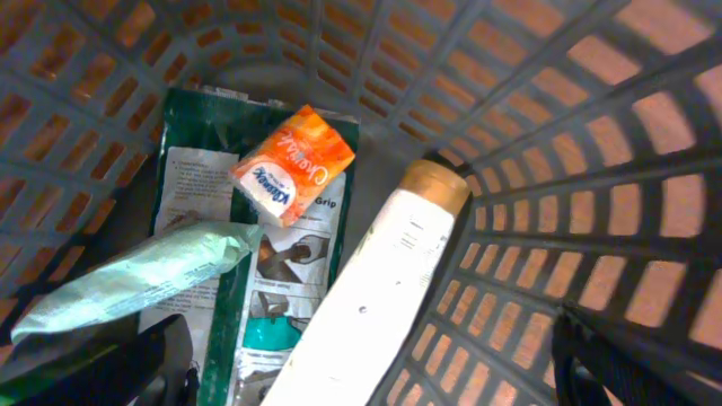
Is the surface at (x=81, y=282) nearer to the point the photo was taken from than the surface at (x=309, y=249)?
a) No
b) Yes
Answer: b
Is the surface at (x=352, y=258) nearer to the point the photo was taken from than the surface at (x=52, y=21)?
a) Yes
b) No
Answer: b
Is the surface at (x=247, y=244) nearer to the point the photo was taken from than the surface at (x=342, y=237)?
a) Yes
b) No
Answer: a
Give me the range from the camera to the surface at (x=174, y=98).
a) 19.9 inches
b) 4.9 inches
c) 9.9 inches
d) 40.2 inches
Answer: c
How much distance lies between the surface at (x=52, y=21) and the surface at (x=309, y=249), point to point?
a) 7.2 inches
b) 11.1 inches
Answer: a
